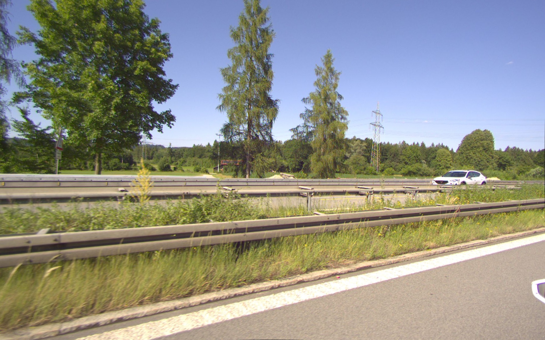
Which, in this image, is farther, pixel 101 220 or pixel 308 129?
pixel 308 129

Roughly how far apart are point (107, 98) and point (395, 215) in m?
15.1

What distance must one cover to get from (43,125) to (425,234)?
21.1m

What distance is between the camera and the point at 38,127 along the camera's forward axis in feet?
57.8

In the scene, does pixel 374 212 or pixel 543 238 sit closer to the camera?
pixel 374 212

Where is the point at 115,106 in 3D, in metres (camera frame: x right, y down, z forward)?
(-9.16, -3.66, 16.10)

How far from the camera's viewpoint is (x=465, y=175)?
733 inches

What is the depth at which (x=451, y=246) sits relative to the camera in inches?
224

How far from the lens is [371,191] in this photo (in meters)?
8.25

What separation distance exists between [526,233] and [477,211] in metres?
1.22

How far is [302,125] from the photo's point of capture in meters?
28.2

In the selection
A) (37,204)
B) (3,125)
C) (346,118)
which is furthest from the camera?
(346,118)

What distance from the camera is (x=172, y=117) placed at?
19.7 m

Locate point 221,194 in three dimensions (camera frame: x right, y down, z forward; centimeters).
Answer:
(-89, 36, 473)

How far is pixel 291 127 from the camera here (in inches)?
1125

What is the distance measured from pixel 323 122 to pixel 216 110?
9.99 meters

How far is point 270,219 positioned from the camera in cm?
429

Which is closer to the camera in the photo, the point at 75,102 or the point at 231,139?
the point at 75,102

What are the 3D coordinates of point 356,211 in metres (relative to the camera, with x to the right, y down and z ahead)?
(1.71, 0.78, 5.82)

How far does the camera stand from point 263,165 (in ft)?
72.1

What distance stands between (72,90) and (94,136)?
3171mm

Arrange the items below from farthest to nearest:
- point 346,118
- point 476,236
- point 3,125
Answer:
point 346,118
point 3,125
point 476,236

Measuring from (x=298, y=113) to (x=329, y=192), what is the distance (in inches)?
846
